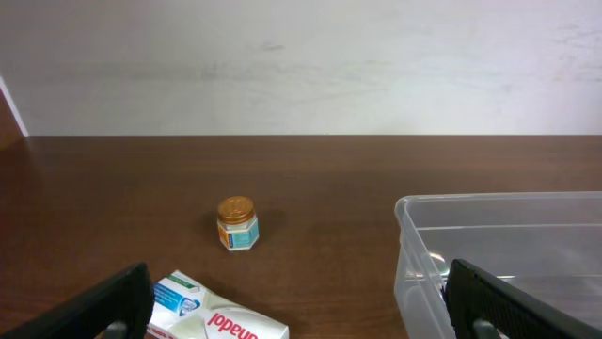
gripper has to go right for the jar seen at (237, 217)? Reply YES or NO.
NO
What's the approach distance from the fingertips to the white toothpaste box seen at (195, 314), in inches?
3.7 inches
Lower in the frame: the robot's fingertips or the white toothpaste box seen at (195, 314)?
The white toothpaste box seen at (195, 314)
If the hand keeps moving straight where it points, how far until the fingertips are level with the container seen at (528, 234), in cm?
16.2 centimeters
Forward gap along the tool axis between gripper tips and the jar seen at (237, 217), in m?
0.198 meters
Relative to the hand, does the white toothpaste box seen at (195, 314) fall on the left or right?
Left
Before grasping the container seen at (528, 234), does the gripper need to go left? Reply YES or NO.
NO
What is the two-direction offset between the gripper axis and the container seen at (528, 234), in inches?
8.5 inches right; 4.3 inches down
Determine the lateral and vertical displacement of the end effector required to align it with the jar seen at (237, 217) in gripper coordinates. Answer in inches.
2.7 inches left; 4.5 inches down
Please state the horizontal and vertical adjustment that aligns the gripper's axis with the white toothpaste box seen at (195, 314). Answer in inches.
3.3 inches left; 5.3 inches down
